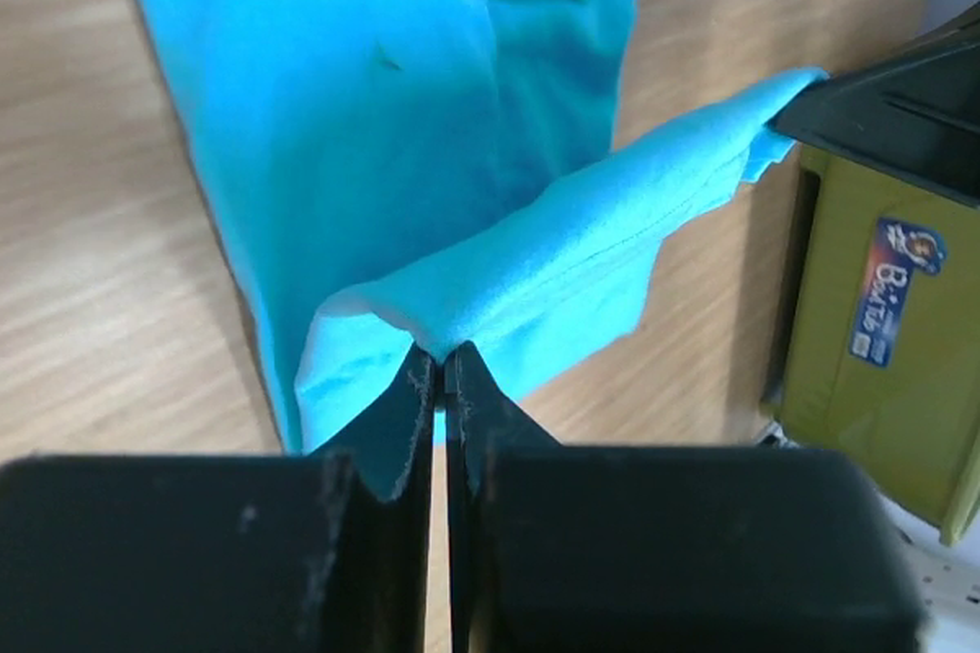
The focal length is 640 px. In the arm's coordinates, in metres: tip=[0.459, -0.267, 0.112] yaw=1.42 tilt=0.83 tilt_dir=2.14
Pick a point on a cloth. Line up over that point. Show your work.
Cloth: at (389, 49)
Going straight down, the gripper lands at: (275, 250)
Error right in the image ≈ 0.045 m
Error up in the image ≈ 0.062 m
Image right, in the arm's axes = (cos(yaw), sin(yaw)) = (cos(1.42), sin(1.42)) = (0.150, 0.989)
Image up, in the arm's axes = (-sin(yaw), cos(yaw)) = (-0.989, 0.150)
Move = error right × image right + error up × image up = 0.045 × (0.150, 0.989) + 0.062 × (-0.989, 0.150) = (-0.055, 0.054) m
New position = tip + move = (0.459, -0.267) + (-0.055, 0.054) = (0.404, -0.213) m
Distance to move = √((-0.055)² + 0.054²) = 0.077 m
Lined up before moving (within 0.02 m)? 0.077 ≥ 0.02, so no
